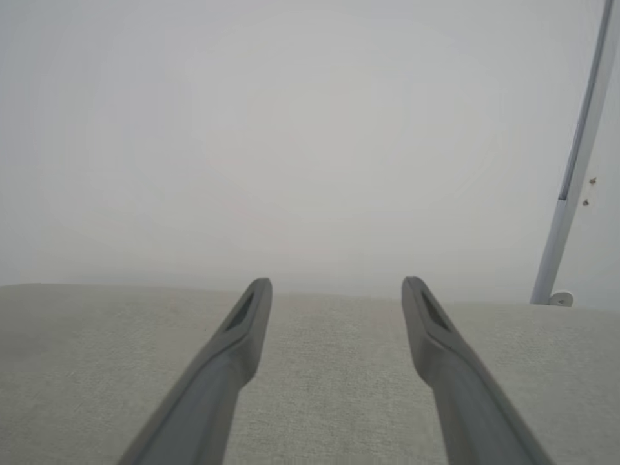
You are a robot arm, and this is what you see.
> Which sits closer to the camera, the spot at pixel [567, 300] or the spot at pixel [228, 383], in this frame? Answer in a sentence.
Of the spot at pixel [228, 383] and the spot at pixel [567, 300], the one nearer the lens is the spot at pixel [228, 383].
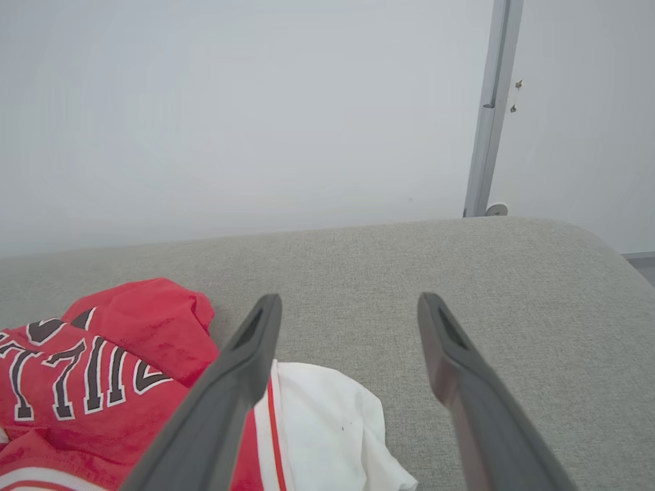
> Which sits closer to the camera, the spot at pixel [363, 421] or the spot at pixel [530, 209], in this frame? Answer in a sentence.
Of the spot at pixel [530, 209] and the spot at pixel [363, 421], the one nearer the lens is the spot at pixel [363, 421].
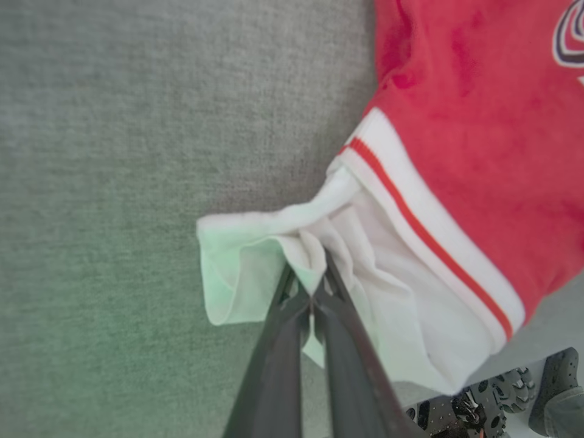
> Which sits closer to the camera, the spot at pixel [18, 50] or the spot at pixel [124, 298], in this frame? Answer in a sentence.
Of the spot at pixel [124, 298] and the spot at pixel [18, 50], the one nearer the lens is the spot at pixel [18, 50].
